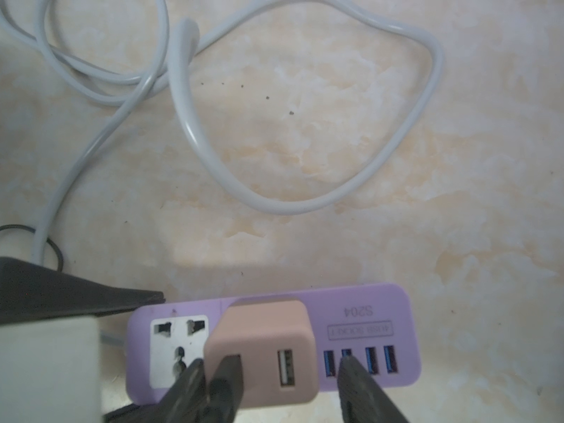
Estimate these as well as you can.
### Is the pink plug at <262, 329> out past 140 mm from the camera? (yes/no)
no

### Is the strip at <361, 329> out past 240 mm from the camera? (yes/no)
no

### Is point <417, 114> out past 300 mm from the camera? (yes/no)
no

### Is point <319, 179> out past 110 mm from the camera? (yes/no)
yes

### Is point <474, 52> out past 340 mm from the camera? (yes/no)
no

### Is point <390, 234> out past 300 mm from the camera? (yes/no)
no

